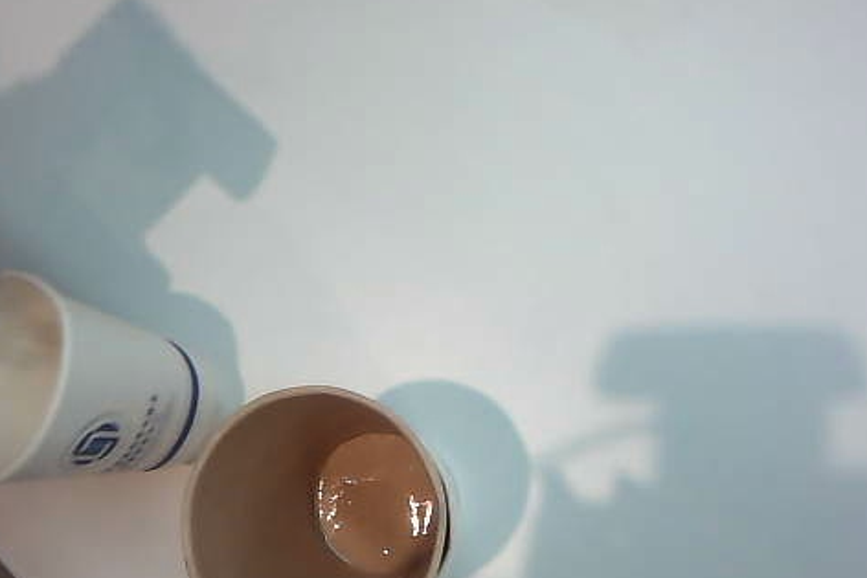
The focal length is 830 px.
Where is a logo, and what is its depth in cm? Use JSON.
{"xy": [98, 443], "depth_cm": 27.8}
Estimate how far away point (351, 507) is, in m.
0.315
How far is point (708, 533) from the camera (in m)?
0.307
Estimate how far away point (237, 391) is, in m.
0.358
